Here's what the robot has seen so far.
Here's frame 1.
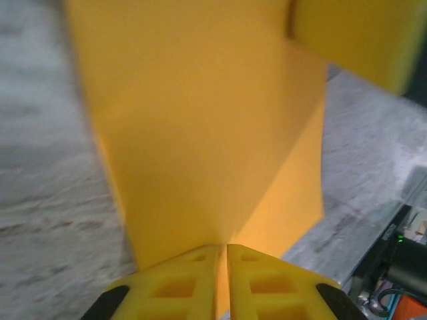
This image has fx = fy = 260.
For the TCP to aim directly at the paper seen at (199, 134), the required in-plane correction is 0.6 centimetres left and 4.7 centimetres up.
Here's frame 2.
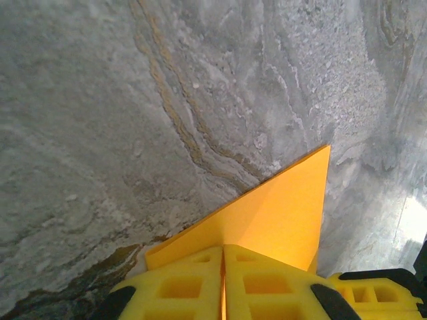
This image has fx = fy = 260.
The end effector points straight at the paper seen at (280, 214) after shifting 2.6 centimetres right and 0.2 centimetres up.
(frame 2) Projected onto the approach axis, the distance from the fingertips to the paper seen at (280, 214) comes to 2.3 centimetres.
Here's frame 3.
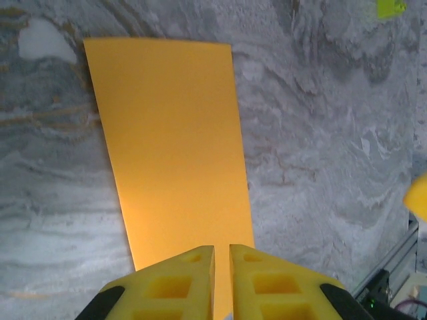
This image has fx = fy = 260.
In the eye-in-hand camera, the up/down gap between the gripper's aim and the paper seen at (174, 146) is 1.1 centimetres up.
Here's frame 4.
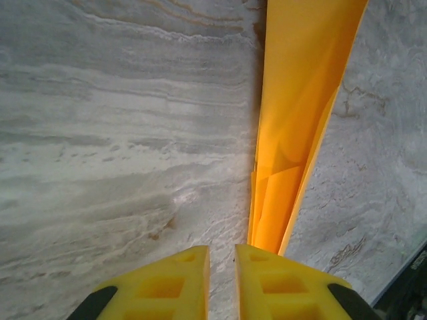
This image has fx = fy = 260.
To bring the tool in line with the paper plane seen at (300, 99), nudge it right.
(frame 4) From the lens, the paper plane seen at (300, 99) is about 13.1 centimetres away.
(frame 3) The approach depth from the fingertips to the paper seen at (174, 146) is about 7.6 centimetres.
